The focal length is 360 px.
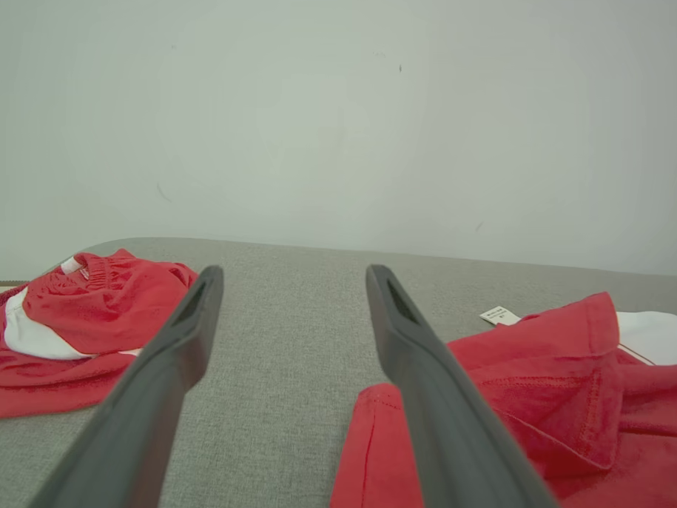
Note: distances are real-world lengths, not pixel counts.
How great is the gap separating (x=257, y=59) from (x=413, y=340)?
549 millimetres

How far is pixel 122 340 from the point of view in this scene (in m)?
0.228

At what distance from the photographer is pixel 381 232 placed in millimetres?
633

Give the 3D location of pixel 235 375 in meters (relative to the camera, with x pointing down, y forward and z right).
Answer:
(0.085, 0.251, -0.073)

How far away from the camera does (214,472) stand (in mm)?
194

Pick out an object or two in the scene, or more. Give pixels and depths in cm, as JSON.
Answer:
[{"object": "garment", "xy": [556, 398], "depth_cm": 21.0}]

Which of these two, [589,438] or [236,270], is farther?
[236,270]

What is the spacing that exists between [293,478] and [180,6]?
0.592 metres

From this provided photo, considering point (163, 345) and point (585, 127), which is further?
point (585, 127)

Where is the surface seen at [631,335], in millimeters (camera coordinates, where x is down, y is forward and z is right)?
(67, 331, 243)

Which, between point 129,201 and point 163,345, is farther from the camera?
point 129,201

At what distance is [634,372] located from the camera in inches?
9.69

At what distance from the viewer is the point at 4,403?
19.9cm

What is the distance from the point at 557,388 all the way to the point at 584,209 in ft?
1.770

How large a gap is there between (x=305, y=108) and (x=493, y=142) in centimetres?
29.6

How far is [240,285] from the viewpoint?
13.95 inches

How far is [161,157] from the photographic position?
1.825 ft

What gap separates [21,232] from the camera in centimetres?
58.5
